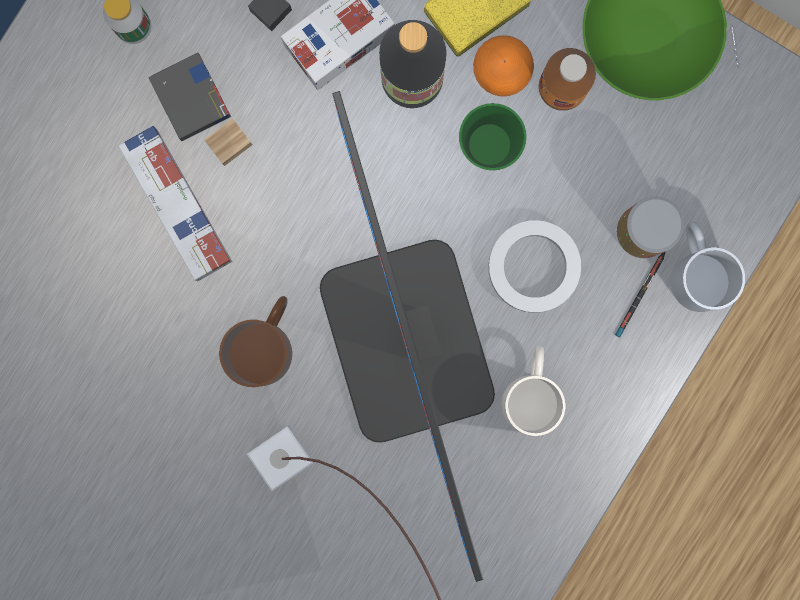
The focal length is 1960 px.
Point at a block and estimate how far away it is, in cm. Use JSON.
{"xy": [228, 142], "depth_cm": 236.7}
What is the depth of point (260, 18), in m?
2.374
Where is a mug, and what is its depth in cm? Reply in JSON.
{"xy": [534, 401], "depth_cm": 238.3}
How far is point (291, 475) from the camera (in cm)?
235.8
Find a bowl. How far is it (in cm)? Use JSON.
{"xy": [654, 44], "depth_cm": 239.7}
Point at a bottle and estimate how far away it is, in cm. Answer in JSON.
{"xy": [127, 20], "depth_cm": 229.2}
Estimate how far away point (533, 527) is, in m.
2.382
